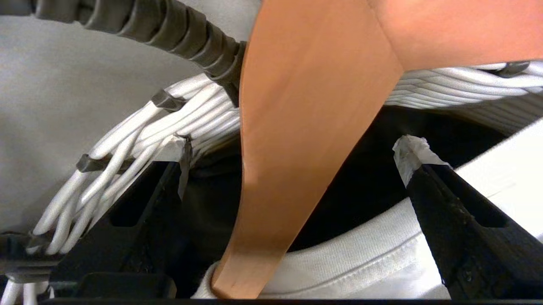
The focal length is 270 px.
Could you estimate how far the surface at (x=51, y=183) is from the camera? Reply in plain English.
From the lens, the surface at (x=51, y=183) is about 438 mm away.
Compute the depth of the surface at (x=69, y=156) in camera coordinates. Reply in plain English.
The z-distance from the camera to the surface at (x=69, y=156) is 424 mm.
Give an estimate of the distance between the surface at (x=69, y=156) and the surface at (x=51, y=183). Reply in plain English.
From the surface at (x=69, y=156) to the surface at (x=51, y=183) it is 61 mm.
